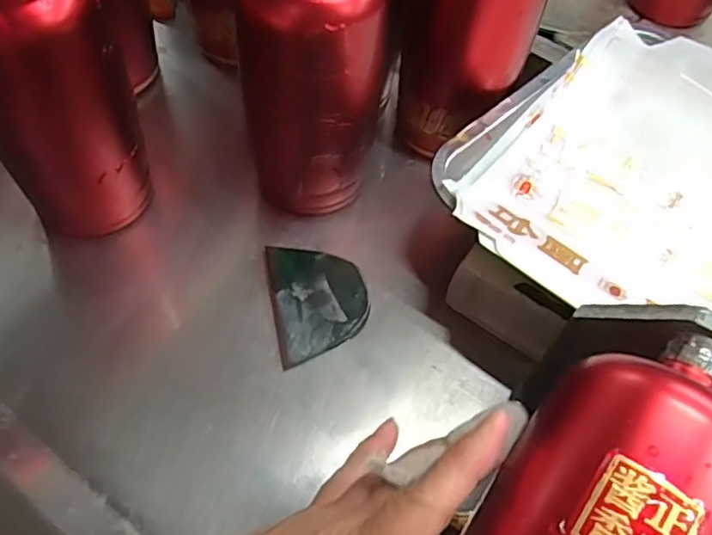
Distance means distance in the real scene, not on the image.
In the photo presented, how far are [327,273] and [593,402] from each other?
0.198m

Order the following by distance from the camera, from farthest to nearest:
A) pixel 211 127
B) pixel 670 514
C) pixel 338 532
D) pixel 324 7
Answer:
pixel 211 127
pixel 324 7
pixel 338 532
pixel 670 514

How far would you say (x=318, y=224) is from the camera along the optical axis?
0.432m

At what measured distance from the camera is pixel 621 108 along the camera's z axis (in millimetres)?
428

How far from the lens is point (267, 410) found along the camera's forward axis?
351 millimetres

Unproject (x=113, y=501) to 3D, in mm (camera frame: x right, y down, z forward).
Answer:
(-125, 121, 319)

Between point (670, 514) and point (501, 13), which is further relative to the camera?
point (501, 13)

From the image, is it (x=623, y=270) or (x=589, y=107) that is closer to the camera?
(x=623, y=270)

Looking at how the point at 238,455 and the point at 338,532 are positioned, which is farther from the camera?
the point at 238,455

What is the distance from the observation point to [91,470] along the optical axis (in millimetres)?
326

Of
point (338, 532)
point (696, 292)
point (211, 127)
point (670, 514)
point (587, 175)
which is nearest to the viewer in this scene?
point (670, 514)

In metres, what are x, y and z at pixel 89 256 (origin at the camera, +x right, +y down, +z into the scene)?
(-0.171, -0.007, 0.397)

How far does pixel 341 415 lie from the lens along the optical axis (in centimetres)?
35.0

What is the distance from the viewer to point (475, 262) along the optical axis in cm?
35.9

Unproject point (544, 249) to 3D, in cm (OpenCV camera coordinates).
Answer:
(10.5, -1.0, 34.1)

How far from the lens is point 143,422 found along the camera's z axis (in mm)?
347

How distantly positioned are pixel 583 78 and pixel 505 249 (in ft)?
0.607

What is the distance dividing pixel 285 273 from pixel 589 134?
0.225 meters

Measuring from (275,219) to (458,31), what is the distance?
0.172 meters

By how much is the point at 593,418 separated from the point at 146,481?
9.00 inches

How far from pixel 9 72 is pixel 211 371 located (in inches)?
7.46

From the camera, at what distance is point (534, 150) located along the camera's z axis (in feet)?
1.337

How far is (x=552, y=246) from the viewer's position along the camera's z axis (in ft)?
1.155
